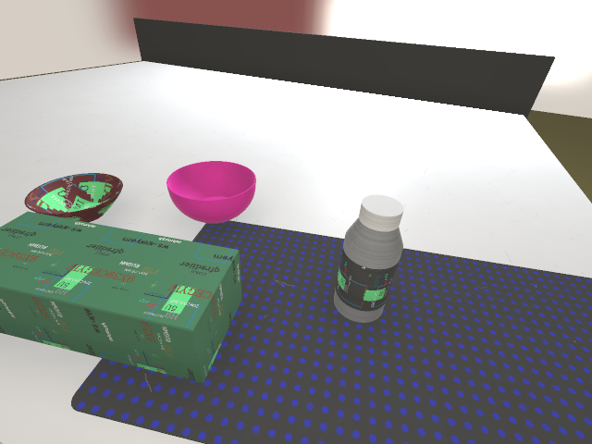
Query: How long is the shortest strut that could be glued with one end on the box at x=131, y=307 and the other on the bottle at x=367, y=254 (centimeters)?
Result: 8.3
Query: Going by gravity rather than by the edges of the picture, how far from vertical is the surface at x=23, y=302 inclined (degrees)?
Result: 0
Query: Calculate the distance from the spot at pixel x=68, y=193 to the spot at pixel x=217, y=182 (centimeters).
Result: 17.9
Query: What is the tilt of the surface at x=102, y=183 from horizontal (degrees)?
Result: 51
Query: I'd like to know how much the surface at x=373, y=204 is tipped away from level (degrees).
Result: 0
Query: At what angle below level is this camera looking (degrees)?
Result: 34
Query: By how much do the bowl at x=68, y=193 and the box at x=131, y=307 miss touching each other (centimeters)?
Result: 3.9
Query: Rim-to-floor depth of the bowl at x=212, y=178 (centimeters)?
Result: 4.2
